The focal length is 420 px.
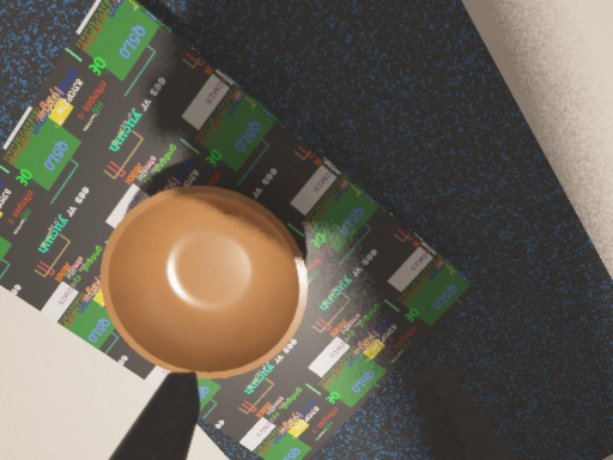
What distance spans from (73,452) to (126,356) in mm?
95

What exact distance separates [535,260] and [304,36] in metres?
0.16

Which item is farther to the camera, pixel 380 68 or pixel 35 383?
pixel 35 383

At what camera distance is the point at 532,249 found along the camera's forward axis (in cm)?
21.3

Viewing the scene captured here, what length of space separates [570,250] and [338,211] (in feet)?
0.42

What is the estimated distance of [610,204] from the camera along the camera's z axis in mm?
209

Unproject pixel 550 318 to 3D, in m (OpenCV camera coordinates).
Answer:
(0.130, 0.047, 0.222)

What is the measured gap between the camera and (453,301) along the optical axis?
0.19m

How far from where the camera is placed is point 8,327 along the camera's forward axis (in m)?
0.22

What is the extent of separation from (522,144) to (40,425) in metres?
0.30

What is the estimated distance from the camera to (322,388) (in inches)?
8.00

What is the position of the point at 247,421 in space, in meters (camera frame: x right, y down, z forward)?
(-0.030, 0.095, 0.207)

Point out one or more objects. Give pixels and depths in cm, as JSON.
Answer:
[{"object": "book", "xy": [205, 129], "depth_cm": 17.2}, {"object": "bowl", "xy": [204, 282], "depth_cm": 18.4}]

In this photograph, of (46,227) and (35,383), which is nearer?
(46,227)

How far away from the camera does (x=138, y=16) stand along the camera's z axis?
16.1 centimetres

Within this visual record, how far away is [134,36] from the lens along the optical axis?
163 mm

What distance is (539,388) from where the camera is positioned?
233mm

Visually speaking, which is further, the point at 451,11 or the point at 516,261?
the point at 516,261
